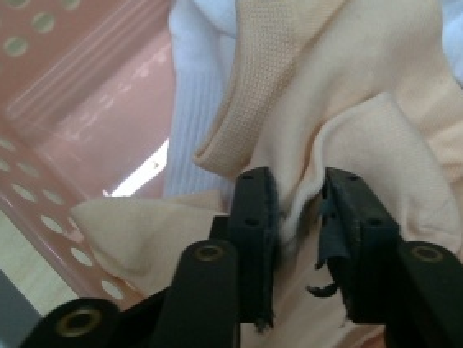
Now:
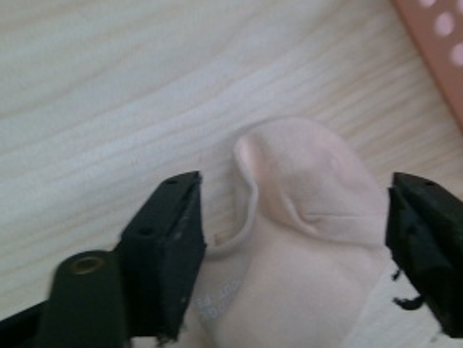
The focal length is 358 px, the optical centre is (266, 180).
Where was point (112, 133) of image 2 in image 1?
out of view
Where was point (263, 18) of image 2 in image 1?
out of view
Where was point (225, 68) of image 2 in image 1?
out of view
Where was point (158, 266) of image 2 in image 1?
on the gripper
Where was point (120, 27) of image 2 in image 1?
out of view
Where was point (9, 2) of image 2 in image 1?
out of view
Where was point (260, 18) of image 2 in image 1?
out of view
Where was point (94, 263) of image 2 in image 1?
on the gripper
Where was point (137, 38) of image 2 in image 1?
out of view
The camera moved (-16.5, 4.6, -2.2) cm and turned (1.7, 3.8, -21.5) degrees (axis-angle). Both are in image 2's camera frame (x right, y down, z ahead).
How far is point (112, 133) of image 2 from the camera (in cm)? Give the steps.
In image 1: out of view, so can't triangulate
Depth by eye ≈ 14.8 cm
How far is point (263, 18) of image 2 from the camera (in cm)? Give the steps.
In image 1: out of view, so can't triangulate
Depth by eye ≈ 16.7 cm
